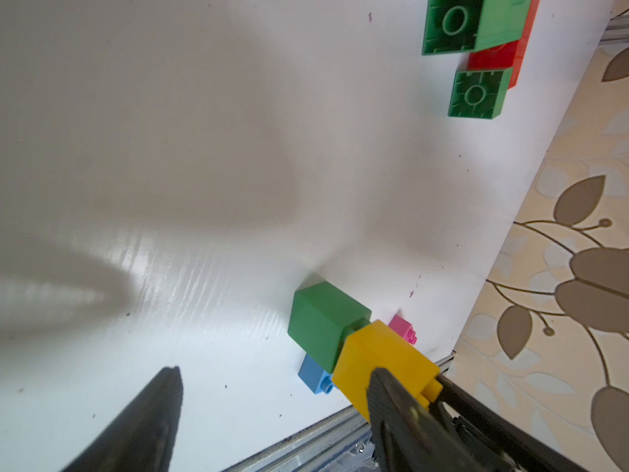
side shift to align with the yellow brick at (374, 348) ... right: 0.053 m
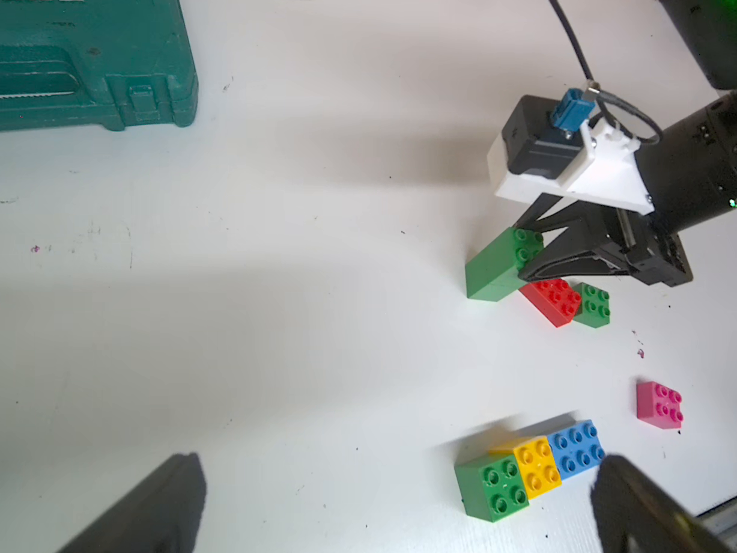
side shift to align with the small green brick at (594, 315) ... right: 0.185 m
